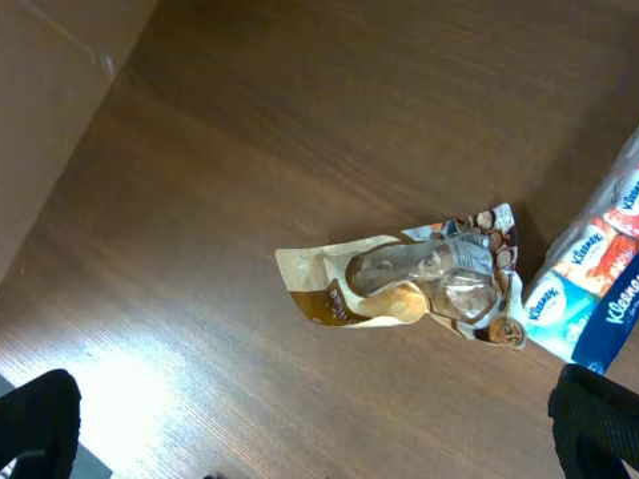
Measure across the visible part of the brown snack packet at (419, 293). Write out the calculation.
Actual span ≈ 18.1 cm
Opposite edges: (307, 317), (517, 274)
Span in pixels = √((517 − 307)² + (317 − 274)²) = 214 px
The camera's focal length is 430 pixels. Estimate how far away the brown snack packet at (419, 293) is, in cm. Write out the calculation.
Distance from the camera = focal length × actual span / span in pixels = 430 × 18.1 / 214 = 36.4 cm
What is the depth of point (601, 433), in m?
0.075
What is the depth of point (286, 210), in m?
0.460
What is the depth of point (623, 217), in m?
0.325
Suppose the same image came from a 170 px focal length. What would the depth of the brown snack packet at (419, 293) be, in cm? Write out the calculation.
Distance from the camera = focal length × actual span / span in pixels = 170 × 18.1 / 214 = 14.4 cm
